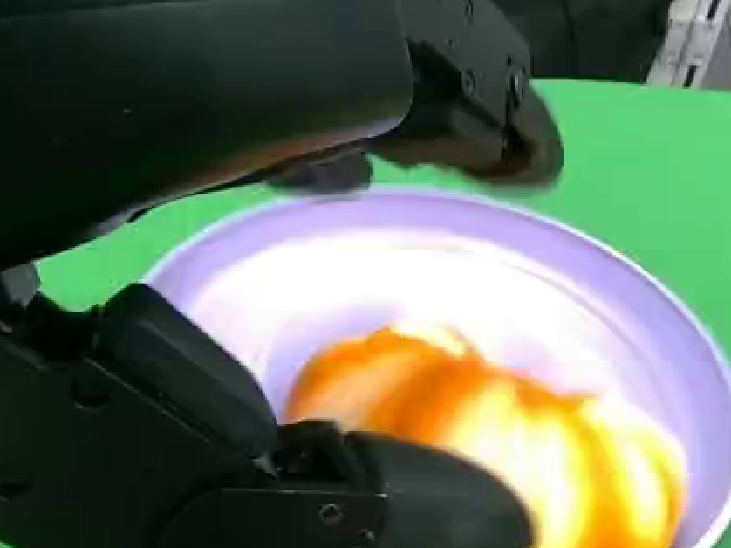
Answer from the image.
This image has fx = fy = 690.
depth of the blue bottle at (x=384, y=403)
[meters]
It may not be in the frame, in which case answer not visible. not visible
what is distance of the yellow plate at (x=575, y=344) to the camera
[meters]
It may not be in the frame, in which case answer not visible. not visible
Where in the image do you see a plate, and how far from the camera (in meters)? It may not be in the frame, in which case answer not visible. (x=695, y=360), 0.22 meters
